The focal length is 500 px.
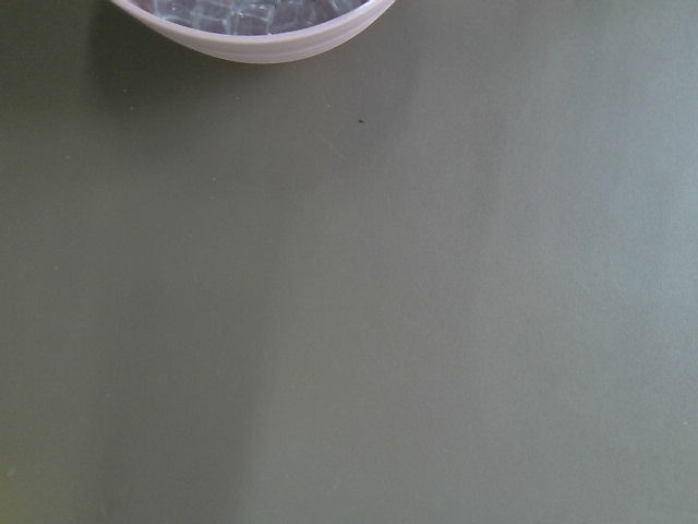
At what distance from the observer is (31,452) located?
311mm

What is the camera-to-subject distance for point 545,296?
1.070ft

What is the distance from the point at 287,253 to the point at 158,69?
143 mm

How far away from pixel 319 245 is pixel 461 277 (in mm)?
94

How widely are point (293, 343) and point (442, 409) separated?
0.340 ft

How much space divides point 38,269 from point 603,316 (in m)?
0.36

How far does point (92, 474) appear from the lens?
31.3 centimetres

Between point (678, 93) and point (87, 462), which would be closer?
point (87, 462)

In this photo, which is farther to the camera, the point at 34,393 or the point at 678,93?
the point at 678,93

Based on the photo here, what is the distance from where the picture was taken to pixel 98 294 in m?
0.32

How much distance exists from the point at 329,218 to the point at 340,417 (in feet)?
0.41

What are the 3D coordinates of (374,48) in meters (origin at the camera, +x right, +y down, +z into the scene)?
(0.016, -0.137, 0.326)

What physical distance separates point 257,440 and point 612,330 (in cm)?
23.8

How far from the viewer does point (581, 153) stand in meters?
0.33

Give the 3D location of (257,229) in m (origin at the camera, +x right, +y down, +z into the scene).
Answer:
(-0.059, -0.019, 0.320)

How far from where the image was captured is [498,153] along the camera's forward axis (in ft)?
1.07

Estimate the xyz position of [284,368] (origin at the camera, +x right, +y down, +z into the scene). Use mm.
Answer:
(-42, 68, 319)

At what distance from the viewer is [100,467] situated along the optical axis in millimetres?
313

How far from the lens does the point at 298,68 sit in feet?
1.06

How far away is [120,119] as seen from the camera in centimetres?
31.8
